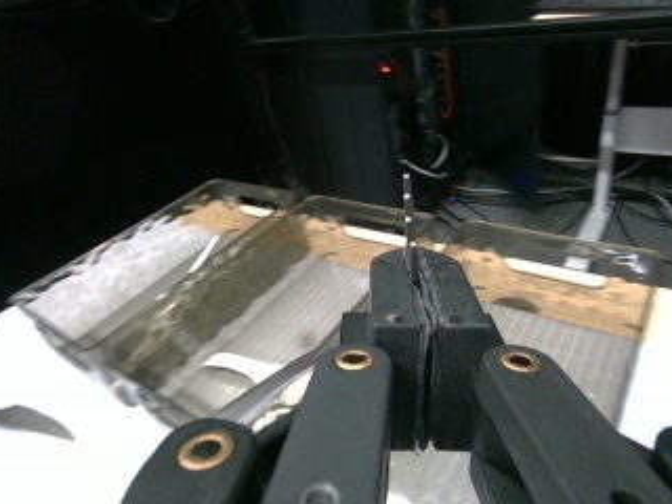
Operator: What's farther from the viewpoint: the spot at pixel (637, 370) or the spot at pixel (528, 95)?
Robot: spot at pixel (528, 95)
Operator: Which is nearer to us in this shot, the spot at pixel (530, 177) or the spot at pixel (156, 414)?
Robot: spot at pixel (156, 414)
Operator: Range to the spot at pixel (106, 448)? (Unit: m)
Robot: 0.380
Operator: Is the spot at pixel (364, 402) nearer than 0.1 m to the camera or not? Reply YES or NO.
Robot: YES
